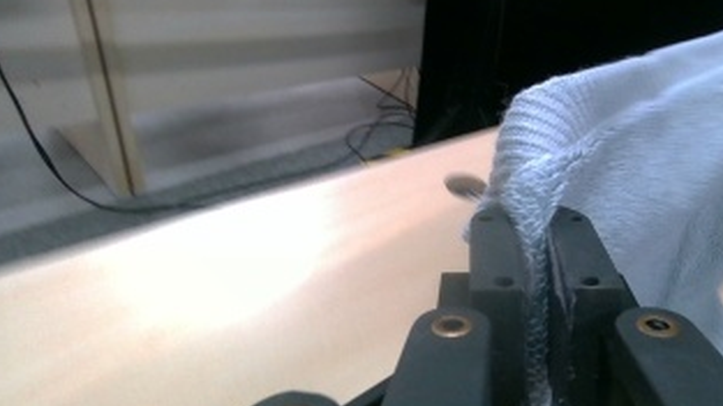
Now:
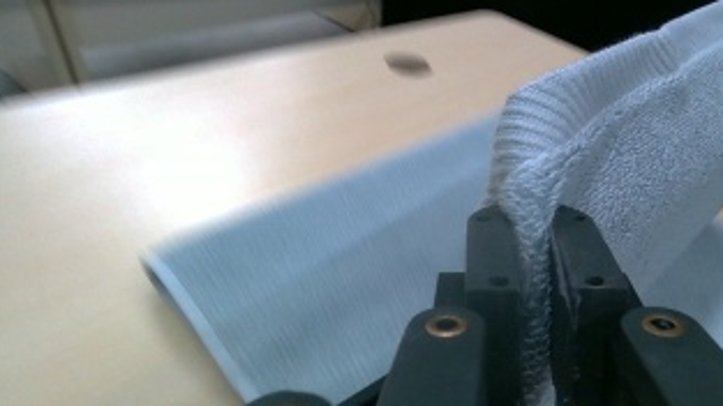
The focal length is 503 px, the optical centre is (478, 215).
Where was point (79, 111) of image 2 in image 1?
[150, 252]
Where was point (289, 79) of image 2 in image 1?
[352, 206]
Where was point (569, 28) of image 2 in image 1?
hidden
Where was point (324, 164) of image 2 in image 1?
[393, 318]
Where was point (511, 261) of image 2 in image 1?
on the gripper
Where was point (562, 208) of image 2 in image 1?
moved
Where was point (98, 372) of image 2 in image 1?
out of view
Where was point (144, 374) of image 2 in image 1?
out of view
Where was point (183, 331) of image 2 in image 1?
out of view
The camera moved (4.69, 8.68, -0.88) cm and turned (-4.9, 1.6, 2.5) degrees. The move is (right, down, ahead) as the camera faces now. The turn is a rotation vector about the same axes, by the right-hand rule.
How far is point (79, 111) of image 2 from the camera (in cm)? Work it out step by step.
Same point in image 1: (150, 252)
Lens distortion: small
Without the rotation = (150, 252) rotated by (4.9, -1.6, -2.5) degrees = (132, 224)
Parallax in y = 224 - 111 = 113 px
Pixels from centre = 224 - 215 = 9 px
Depth = (focal length × move down - pixels from centre × move ahead) / parallax = (503 × 8.68 - 9 × (-0.88)) / 113 = (4366.04 - (-7.92)) / 113 = 4373.96 / 113 = 38.7 cm
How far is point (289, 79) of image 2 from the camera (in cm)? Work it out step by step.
Same point in image 1: (352, 206)
Lens distortion: small
Without the rotation = (352, 206) rotated by (4.9, -1.6, -2.5) degrees = (335, 168)
Parallax in y = 168 - 79 = 89 px
Pixels from centre = 168 - 215 = -47 px
Depth = (focal length × move down - pixels from centre × move ahead) / parallax = (503 × 8.68 - (-47) × (-0.88)) / 89 = (4366.04 - 41.36) / 89 = 4324.68 / 89 = 48.6 cm
